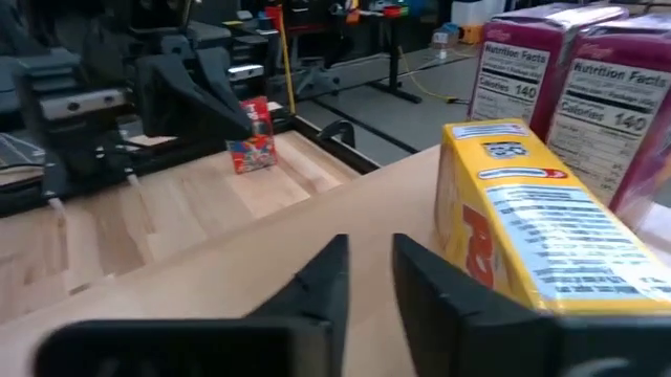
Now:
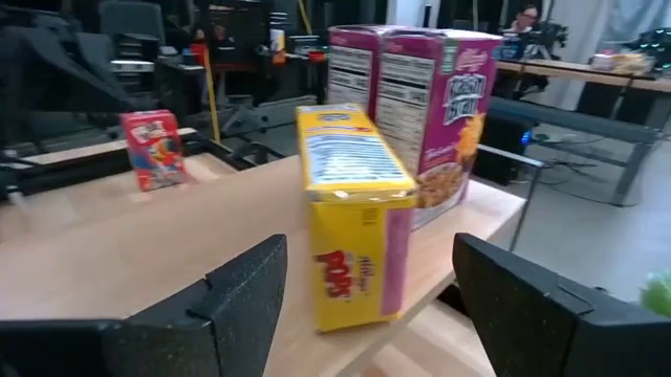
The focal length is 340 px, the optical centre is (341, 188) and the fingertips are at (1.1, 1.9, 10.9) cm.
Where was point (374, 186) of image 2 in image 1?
[637, 309]
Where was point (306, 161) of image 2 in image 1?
[506, 241]
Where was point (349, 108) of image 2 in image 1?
[516, 130]
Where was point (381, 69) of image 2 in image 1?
[566, 79]
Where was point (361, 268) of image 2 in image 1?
out of view
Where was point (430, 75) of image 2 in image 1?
[659, 95]
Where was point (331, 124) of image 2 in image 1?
[509, 164]
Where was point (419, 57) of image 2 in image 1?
[643, 67]
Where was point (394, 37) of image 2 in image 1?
[600, 37]
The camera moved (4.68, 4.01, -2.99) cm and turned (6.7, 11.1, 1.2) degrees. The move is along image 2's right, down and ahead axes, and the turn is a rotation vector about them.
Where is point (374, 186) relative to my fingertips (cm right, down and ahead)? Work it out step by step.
Match in image 1: (637, 309)
Lens distortion: small
Without the rotation = (637, 309) rotated by (-6.7, -11.1, -1.2) degrees = (549, 331)
Parallax in x = 549 - 374 = 175 px
Pixels from centre = 549 - 341 = 208 px
Depth = (focal length * move right - pixels from centre * move ahead) / parallax = (340 * 4.68 - 208 * (-2.99)) / 175 = (1591.2 - (-621.92)) / 175 = 2213.12 / 175 = 12.6 cm
Right of the camera = (x - centre x) * depth / focal length = (374 - 341) * 12.6 / 340 = 1.2 cm
Down from the camera = (y - centre y) * depth / focal length = (186 - 188) * 12.6 / 340 = -0.1 cm
From the fingertips = (right, down, depth) - fingertips = (1.2, -0.1, 12.6) - (1.1, 1.9, 10.9) = (0.1, -2.0, 1.7) cm
Between the fingers? no
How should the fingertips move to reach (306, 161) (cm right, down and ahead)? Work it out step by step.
Match in image 1: (506, 241)
Lens distortion: small
Without the rotation = (506, 241) rotated by (-6.7, -11.1, -1.2) degrees = (435, 275)
Parallax in x = 435 - 306 = 129 px
Pixels from centre = 435 - 341 = 94 px
Depth = (focal length * move right - pixels from centre * move ahead) / parallax = (340 * 4.68 - 94 * (-2.99)) / 129 = (1591.2 - (-281.06)) / 129 = 1872.26 / 129 = 14.5 cm
Right of the camera = (x - centre x) * depth / focal length = (306 - 341) * 14.5 / 340 = -1.5 cm
Down from the camera = (y - centre y) * depth / focal length = (161 - 188) * 14.5 / 340 = -1.2 cm
From the fingertips = (right, down, depth) - fingertips = (-1.5, -1.2, 14.5) - (1.1, 1.9, 10.9) = (-2.6, -3.1, 3.6) cm
Between the fingers? no
